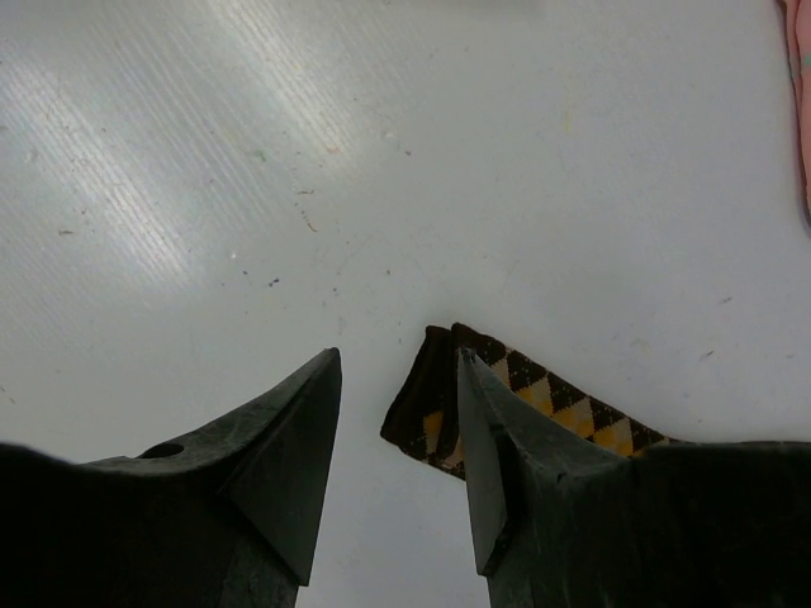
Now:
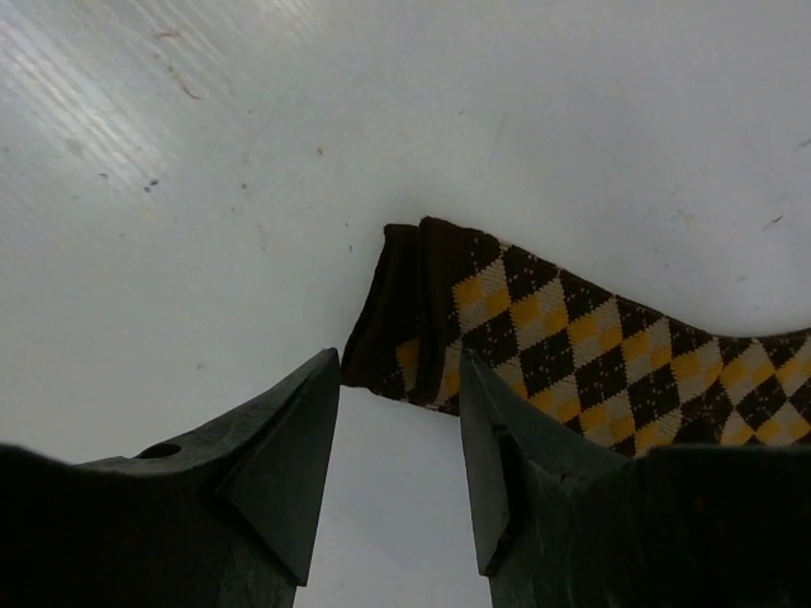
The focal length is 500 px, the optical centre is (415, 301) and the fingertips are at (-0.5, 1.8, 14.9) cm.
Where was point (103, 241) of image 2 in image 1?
[233, 315]
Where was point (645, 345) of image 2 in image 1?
[612, 438]
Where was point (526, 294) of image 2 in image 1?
[522, 387]
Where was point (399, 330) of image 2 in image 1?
[428, 404]
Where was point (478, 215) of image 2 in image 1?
[492, 328]
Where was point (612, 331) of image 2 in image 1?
[586, 423]
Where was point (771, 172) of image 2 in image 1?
[702, 318]
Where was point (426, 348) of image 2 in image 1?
[447, 421]
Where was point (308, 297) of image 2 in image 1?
[365, 371]
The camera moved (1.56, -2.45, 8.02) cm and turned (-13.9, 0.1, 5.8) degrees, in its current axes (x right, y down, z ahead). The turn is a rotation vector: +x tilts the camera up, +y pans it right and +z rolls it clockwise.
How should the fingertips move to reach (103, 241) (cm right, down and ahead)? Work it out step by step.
In image 1: (233, 315)
Lens distortion: small
With the camera's turn undone = (233, 315) rotated by (13.9, -0.1, -5.8) degrees = (225, 211)
Disparity in x = 225 - 103 = 122 px
Pixels from centre = 225 - 415 = -190 px
Depth = (focal length × move right - pixels from centre × move ahead) / disparity = (500 × 1.56 - (-190) × 8.02) / 122 = (780 - (-1523.8)) / 122 = 2303.8 / 122 = 18.9 cm
Right of the camera ≈ -12.0 cm
Down from the camera ≈ -2.3 cm
Offset = (right, down, depth) - fingertips = (-12.0, -2.3, 18.9) - (-0.5, 1.8, 14.9) = (-11.5, -4.1, 4.0) cm
Would the fingertips close on that exact spot? no
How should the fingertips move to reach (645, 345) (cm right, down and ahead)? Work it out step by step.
In image 1: (612, 438)
Lens distortion: small
With the camera's turn undone = (612, 438) rotated by (13.9, -0.1, -5.8) degrees = (611, 294)
Disparity in y = 294 - 345 = -51 px
Pixels from centre = 294 - 301 = -7 px
Depth = (focal length × move down - pixels from centre × move ahead) / disparity = (500 × (-2.45) - (-7) × 8.02) / (-51) = (-1225 - (-56.14)) / (-51) = -1168.86 / (-51) = 22.9 cm
Right of the camera = (x - centre x) × depth / focal length = (645 - 415) × 22.9 / 500 = 10.5 cm
Down from the camera = (y - centre y) × depth / focal length = (345 - 301) × 22.9 / 500 = 2.0 cm
Offset = (right, down, depth) - fingertips = (10.5, 2.0, 22.9) - (-0.5, 1.8, 14.9) = (11.0, 0.2, 8.0) cm
Would the fingertips close on that exact spot? no
